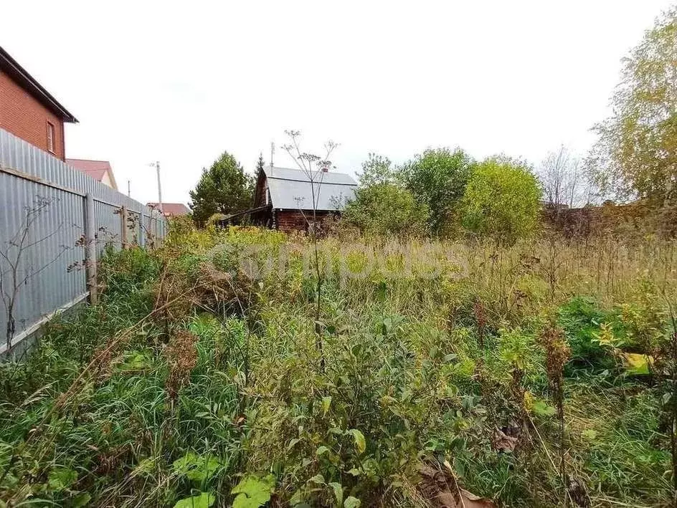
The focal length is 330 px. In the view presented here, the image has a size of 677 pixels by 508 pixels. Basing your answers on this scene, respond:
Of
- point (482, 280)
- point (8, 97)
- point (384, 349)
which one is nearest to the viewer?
point (384, 349)

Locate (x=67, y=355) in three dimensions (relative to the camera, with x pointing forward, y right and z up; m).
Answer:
(2.69, -2.19, -0.82)

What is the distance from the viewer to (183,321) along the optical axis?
3.11 metres

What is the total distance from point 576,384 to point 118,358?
3069 mm

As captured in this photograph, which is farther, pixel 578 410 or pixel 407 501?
pixel 578 410

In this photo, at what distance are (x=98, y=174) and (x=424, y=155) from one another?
3236cm

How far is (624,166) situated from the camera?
10.9 m

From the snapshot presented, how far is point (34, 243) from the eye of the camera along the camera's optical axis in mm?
2945

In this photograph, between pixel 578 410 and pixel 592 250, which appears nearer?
pixel 578 410

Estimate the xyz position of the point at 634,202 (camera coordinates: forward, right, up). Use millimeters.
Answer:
(10922, 9698, 1693)

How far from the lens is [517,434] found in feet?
6.38

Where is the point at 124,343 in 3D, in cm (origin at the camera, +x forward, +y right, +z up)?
(206, -133, -55)

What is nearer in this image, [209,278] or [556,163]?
[209,278]

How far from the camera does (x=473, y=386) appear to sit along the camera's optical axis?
98.7 inches

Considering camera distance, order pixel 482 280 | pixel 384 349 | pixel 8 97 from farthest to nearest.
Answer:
1. pixel 8 97
2. pixel 482 280
3. pixel 384 349

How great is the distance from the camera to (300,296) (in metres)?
3.95

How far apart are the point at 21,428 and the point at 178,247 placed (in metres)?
2.74

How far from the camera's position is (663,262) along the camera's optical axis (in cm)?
387

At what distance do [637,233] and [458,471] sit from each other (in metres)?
7.29

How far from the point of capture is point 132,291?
3953 mm

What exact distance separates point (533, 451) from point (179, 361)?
1.90 m

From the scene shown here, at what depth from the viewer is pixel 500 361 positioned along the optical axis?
2541mm

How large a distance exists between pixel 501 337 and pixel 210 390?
2.17 meters
